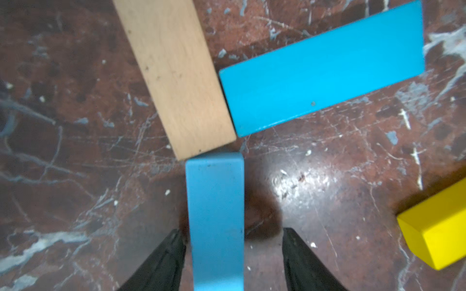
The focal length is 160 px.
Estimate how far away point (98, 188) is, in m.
0.09
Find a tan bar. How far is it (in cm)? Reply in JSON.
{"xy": [173, 76], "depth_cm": 7.0}
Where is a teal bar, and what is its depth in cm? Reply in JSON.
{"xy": [320, 70], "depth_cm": 7.2}
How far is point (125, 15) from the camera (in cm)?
6.5
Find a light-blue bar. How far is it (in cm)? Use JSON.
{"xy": [215, 221], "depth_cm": 8.5}
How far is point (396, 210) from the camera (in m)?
0.10
